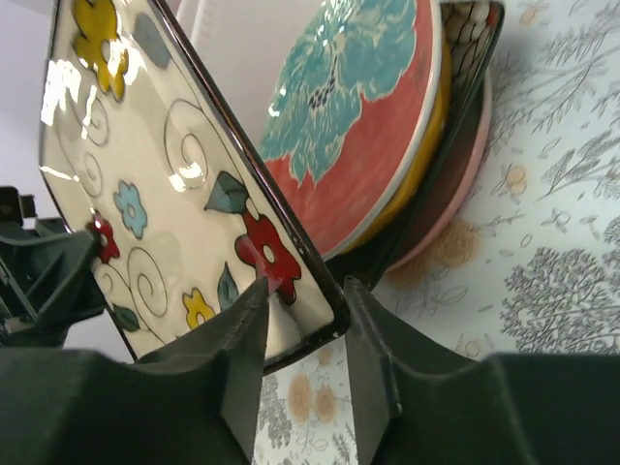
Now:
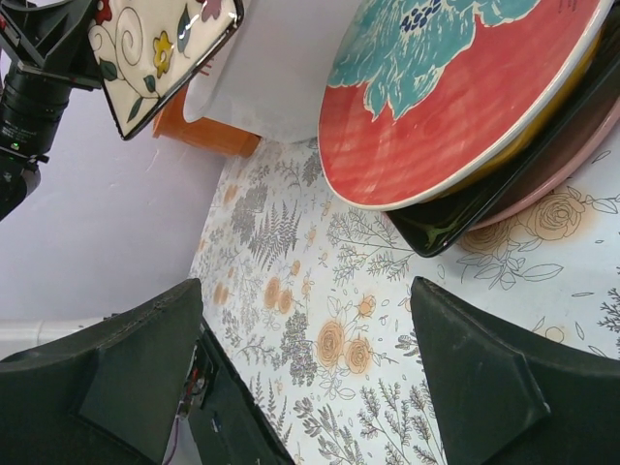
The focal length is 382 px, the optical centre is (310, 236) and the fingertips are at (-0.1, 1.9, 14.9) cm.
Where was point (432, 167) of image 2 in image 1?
[345, 220]
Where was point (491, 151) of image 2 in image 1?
[381, 203]
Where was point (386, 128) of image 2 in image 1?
[309, 192]
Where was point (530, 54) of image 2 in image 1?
[399, 121]
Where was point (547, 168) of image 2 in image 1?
[438, 206]
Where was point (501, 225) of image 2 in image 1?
[417, 260]
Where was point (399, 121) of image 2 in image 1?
[318, 185]
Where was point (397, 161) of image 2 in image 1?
[321, 219]
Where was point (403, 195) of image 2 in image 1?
[326, 248]
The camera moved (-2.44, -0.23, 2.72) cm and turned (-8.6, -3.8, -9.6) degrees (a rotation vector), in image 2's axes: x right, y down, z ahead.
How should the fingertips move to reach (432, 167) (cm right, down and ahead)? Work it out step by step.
Same point in image 1: (345, 220)
Lens distortion: small
Corrected for the turn = (345, 220) rotated by (8.6, 3.8, 9.6) degrees = (379, 170)
Shift in x = 379 - 432 = -53 px
Pixels from centre = 379 - 310 = 69 px
Depth = (focal length * move right - pixels from centre * move ahead) / shift = (382 * (-2.44) - 69 * 2.72) / (-53) = (-932.08 - 187.68) / (-53) = -1119.76 / (-53) = 21.1 cm
Right of the camera = (x - centre x) * depth / focal length = (432 - 310) * 21.1 / 382 = 6.7 cm
Down from the camera = (y - centre y) * depth / focal length = (167 - 236) * 21.1 / 382 = -3.8 cm
Offset = (right, down, depth) - fingertips = (6.7, -3.8, 21.1) - (-0.1, 1.9, 14.9) = (6.8, -5.7, 6.2) cm
Would the fingertips close on that exact spot? no
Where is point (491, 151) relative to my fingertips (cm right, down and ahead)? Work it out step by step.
Same point in image 1: (381, 203)
Lens distortion: small
Corrected for the turn = (381, 203) rotated by (8.6, 3.8, 9.6) degrees = (419, 158)
Shift in x = 419 - 491 = -72 px
Pixels from centre = 419 - 310 = 109 px
Depth = (focal length * move right - pixels from centre * move ahead) / shift = (382 * (-2.44) - 109 * 2.72) / (-72) = (-932.08 - 296.48) / (-72) = -1228.56 / (-72) = 17.1 cm
Right of the camera = (x - centre x) * depth / focal length = (491 - 310) * 17.1 / 382 = 8.1 cm
Down from the camera = (y - centre y) * depth / focal length = (151 - 236) * 17.1 / 382 = -3.8 cm
Offset = (right, down, depth) - fingertips = (8.1, -3.8, 17.1) - (-0.1, 1.9, 14.9) = (8.2, -5.7, 2.2) cm
Would the fingertips close on that exact spot? no
